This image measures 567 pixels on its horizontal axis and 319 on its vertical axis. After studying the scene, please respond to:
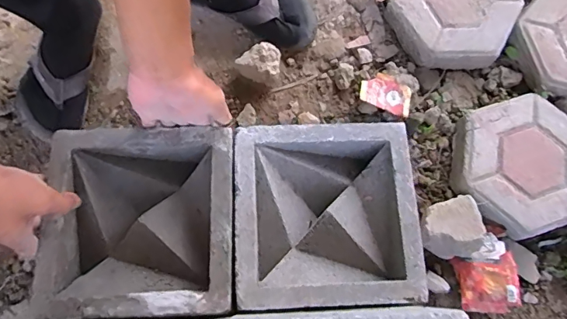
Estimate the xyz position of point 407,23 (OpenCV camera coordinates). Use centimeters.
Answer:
(20.3, -22.3, 74.9)

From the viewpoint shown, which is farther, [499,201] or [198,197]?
[499,201]

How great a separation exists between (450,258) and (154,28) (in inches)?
20.87

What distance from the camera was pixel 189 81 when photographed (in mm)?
435

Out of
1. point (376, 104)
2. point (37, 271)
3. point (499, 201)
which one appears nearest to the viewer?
point (37, 271)

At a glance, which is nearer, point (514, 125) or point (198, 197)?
point (198, 197)

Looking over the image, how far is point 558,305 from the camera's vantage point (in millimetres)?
691

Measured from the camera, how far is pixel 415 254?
0.50m

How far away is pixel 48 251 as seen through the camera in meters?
0.49

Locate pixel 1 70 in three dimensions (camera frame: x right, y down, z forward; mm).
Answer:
(-479, -153, 780)

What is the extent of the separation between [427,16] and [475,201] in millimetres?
307

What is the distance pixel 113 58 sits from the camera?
2.530 ft

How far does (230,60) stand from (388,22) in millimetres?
279

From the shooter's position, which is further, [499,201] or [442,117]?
[442,117]

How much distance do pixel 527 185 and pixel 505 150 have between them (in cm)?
5.9

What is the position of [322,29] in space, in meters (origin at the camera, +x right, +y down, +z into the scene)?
(0.067, -0.223, 0.779)

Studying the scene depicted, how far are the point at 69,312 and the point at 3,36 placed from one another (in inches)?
22.13

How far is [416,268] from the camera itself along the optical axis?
19.53 inches

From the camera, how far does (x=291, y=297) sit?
0.48 metres

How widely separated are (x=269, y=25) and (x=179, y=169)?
314 mm

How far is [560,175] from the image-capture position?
0.69m

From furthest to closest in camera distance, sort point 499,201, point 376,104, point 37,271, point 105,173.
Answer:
point 376,104 > point 499,201 > point 105,173 > point 37,271

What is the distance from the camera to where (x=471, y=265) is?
2.225 ft
